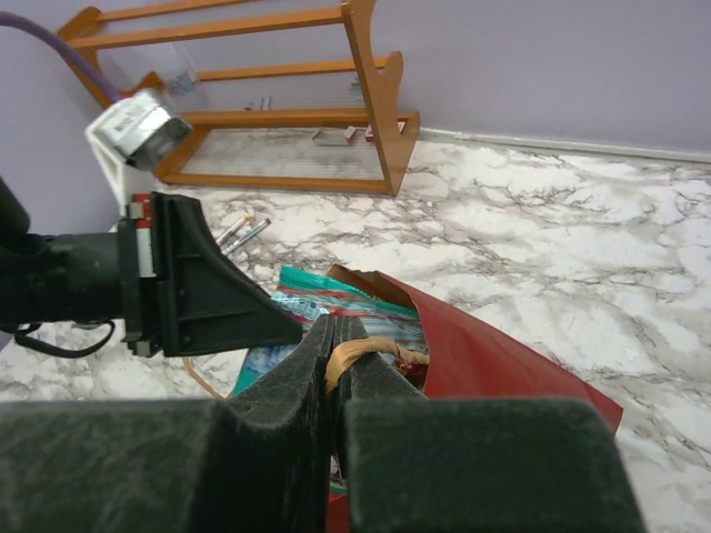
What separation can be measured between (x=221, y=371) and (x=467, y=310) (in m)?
0.338

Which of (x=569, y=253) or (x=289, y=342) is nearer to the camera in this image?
(x=289, y=342)

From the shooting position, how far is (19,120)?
70.2 centimetres

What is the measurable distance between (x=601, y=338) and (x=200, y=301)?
1.454 ft

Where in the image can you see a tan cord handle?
[367, 349]

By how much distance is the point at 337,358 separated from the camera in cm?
10.0

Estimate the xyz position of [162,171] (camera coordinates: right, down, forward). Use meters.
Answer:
(-0.386, -0.192, 0.861)

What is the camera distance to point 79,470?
0.031 metres

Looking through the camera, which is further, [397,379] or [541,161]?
[541,161]

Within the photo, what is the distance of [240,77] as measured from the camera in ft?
2.488

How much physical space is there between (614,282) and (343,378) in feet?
1.794

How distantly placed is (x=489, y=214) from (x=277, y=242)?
335 millimetres

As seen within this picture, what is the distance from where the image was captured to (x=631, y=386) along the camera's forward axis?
0.460m

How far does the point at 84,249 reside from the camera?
25.9cm

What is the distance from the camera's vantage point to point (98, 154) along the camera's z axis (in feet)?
0.811

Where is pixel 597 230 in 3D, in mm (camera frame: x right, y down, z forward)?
(322, -51, 584)

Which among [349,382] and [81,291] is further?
[81,291]

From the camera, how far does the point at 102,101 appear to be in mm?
724
